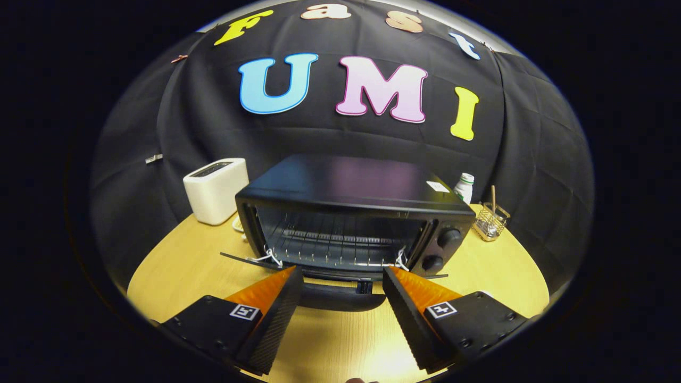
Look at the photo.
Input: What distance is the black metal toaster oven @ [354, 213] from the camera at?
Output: 7.9 in
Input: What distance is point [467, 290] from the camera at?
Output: 9.6 in
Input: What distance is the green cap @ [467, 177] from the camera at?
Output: 14.2 in
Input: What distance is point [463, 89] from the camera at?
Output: 20.1 in
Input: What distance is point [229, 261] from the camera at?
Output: 12.0 in
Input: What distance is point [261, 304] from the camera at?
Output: 3.0 in
